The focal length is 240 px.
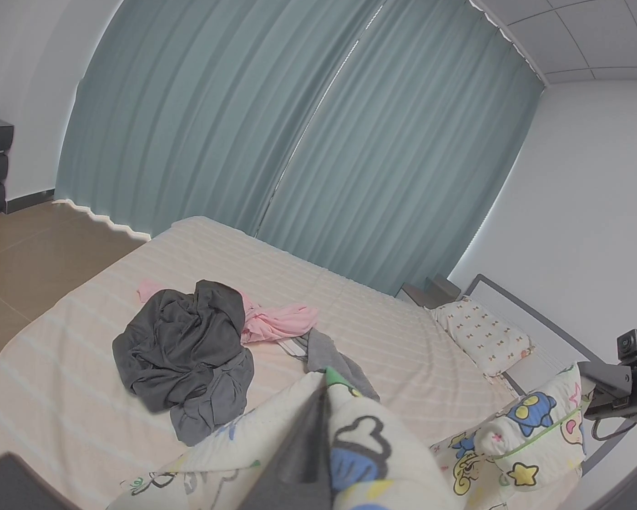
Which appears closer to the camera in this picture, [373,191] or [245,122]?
[245,122]

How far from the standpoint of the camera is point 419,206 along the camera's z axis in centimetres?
168.3

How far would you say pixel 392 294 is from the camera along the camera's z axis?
194.6 cm

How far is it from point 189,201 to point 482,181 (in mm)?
2247

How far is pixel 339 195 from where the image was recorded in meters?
1.580

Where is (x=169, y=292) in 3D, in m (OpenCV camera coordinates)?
(-0.319, 0.077, 0.454)

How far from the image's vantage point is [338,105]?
1.367 m

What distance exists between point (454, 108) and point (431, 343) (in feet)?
5.426

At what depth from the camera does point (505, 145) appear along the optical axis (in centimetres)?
156.1

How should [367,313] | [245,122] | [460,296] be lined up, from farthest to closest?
[460,296] → [245,122] → [367,313]

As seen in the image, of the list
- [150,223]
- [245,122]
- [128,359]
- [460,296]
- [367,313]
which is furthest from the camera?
[460,296]

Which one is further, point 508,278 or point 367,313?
point 508,278

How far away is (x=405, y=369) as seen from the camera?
774 mm

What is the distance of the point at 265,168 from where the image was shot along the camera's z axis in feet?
4.741

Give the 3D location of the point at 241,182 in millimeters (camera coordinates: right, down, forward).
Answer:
(-494, -464, 1459)

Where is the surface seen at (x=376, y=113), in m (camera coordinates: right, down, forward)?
(0.373, -0.947, 1.408)

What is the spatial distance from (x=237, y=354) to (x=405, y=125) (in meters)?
1.676

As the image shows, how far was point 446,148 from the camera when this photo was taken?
5.052 ft

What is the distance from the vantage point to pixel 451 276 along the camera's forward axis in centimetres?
192.9

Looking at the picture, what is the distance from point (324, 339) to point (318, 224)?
1.096 m

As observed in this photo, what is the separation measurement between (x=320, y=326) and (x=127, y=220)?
64.67 inches

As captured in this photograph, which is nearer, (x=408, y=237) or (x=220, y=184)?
(x=220, y=184)

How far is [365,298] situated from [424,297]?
870mm
